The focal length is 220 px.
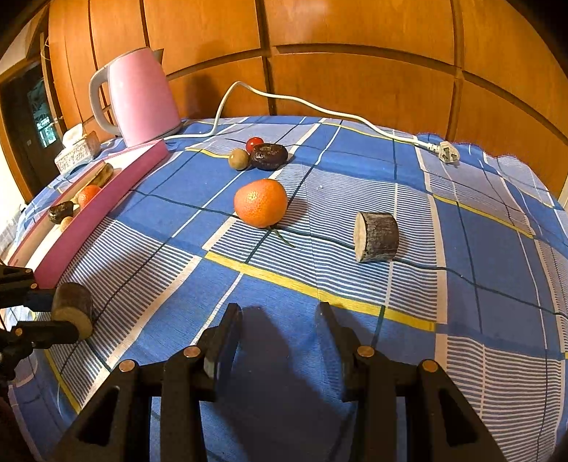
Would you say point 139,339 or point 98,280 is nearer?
point 139,339

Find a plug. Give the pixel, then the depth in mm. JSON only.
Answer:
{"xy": [446, 152], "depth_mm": 257}

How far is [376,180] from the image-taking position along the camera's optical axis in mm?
222

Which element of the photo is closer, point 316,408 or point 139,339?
point 316,408

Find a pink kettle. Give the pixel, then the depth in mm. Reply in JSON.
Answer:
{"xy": [140, 97], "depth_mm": 332}

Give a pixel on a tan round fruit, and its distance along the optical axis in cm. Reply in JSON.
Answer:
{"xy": [238, 159], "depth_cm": 24.8}

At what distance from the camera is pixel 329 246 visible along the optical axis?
15.8 cm

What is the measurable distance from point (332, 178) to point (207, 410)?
224 mm

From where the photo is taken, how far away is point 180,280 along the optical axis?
0.141 m

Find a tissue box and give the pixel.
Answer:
(76, 153)

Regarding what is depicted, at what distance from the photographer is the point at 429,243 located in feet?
0.499

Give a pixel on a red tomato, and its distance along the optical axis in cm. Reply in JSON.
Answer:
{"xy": [254, 143], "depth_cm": 27.5}

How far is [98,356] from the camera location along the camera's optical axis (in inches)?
3.55

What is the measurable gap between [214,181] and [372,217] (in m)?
0.178

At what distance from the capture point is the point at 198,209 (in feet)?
0.670

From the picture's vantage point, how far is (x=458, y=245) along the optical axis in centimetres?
14.8

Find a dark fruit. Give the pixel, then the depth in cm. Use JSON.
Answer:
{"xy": [269, 156], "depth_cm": 24.3}

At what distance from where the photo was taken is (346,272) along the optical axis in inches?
5.52

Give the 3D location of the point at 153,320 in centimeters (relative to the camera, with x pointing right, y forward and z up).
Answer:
(-8.2, 11.5, -5.5)

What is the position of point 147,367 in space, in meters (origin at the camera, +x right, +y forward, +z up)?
(-0.054, 0.063, -0.052)

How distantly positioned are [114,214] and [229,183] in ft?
0.485

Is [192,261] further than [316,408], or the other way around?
[192,261]

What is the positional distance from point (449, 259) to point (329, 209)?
11.1 centimetres
